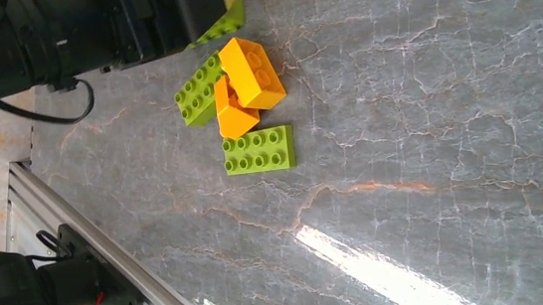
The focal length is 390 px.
Prompt: How long is the orange brick at its longest point (inches)?
Response: 2.2 inches

